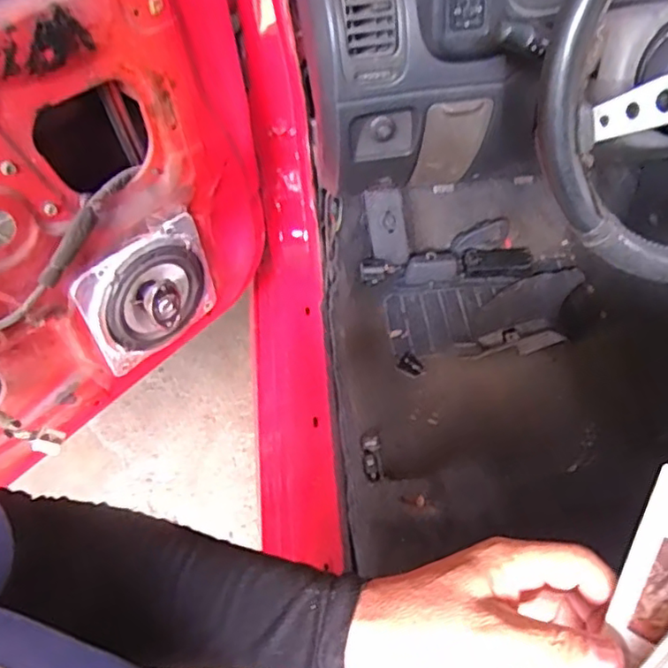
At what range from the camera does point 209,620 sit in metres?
0.32

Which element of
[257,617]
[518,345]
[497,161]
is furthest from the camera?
[518,345]

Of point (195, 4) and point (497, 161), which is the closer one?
point (195, 4)

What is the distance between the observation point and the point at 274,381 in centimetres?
102.8

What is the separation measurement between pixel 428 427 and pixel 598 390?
0.29 metres

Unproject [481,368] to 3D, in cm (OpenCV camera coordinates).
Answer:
(26.5, 6.4, 105.8)

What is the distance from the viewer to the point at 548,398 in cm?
100.5

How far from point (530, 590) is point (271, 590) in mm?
134

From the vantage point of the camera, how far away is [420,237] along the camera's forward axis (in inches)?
50.38

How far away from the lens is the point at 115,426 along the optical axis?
5.483ft

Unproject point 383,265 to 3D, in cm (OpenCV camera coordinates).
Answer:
(10.5, -13.2, 120.8)

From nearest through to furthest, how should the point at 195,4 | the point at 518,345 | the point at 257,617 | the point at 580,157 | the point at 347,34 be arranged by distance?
the point at 257,617, the point at 580,157, the point at 347,34, the point at 195,4, the point at 518,345

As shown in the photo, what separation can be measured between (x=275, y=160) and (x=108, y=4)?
0.39m

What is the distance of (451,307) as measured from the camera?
116.5 cm

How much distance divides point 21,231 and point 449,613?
580 millimetres

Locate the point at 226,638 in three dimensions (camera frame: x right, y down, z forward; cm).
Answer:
(-5.6, 16.3, 32.0)

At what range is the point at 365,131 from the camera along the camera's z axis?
2.337ft

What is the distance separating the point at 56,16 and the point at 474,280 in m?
0.82

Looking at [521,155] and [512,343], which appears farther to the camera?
[512,343]

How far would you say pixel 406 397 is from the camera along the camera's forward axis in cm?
103.5

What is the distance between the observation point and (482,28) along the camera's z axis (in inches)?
24.25

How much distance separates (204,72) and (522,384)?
0.68 metres

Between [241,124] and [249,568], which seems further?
[241,124]
